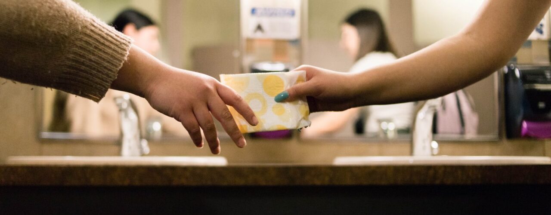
Operator: How long is the yellow circle pattern wrapper near (265,102), as best you can tell, in metres?
Robot: 0.110 m
